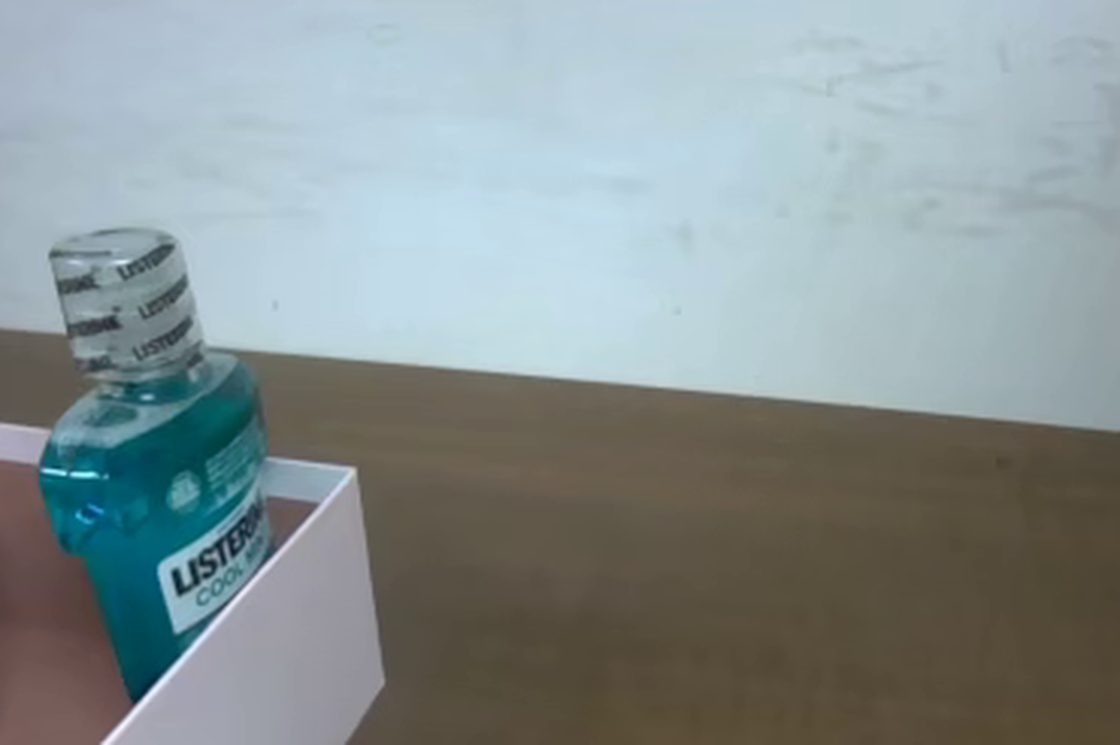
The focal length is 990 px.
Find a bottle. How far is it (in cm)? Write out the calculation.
Pixel: (155, 449)
Edge pixels: (40, 469), (263, 457)
Apparent span = √((263 - 40)² + (469 - 457)²) = 223 px
True span ≈ 5.9 cm
Depth = focal length × true span / apparent span = 990 × 5.9 / 223 = 26.2 cm
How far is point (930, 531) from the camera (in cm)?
48.7
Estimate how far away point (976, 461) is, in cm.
55.6
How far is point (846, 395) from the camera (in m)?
0.616
